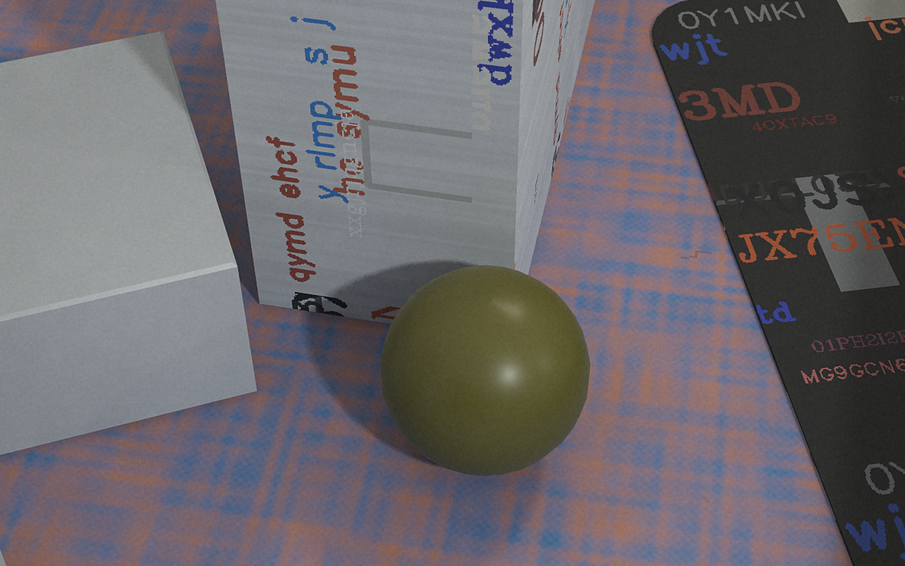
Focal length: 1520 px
1. Quick one: point column 247, row 390 or the ball @ column 485, row 370, which is farther out from the camera? Reply in plain English.
Point column 247, row 390 sits farther back.
2. Can you tell how far point column 385, row 221 is from the camera? Reply in plain English.
0.324 metres, roughly.
3. Estimate depth: point column 1, row 277. Reply in plain English.
About 0.303 metres from the camera.
4. Estimate depth: point column 60, row 139. Reply in plain English.
Roughly 0.332 metres from the viewpoint.
